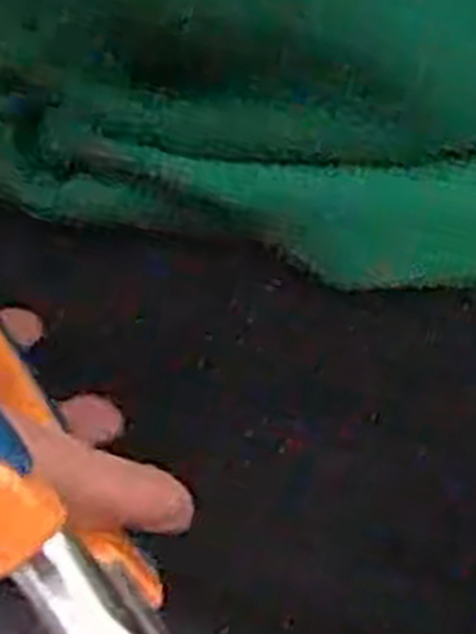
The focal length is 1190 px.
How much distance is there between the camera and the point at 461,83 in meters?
0.275

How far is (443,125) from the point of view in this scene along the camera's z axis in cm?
27.8

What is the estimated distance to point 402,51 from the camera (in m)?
0.277

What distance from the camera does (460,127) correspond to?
0.276 meters

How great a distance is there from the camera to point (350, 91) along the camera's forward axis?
281 millimetres

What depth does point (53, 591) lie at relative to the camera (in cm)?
20.0
